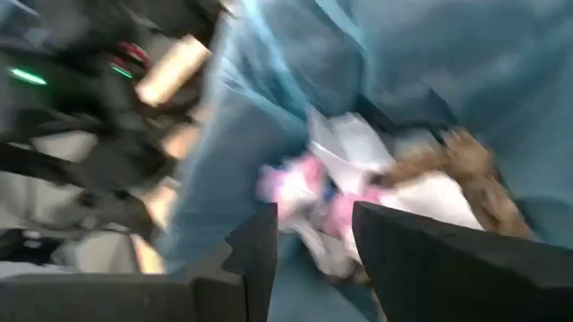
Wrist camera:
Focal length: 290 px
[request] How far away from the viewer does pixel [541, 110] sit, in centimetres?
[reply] About 12.7 cm.
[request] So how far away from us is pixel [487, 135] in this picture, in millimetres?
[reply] About 162 mm.
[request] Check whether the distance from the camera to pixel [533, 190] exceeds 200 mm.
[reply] No.
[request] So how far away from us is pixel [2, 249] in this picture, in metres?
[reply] About 0.579 m.
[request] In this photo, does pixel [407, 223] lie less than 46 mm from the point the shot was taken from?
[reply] No.
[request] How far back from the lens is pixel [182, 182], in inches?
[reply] About 7.2 in.
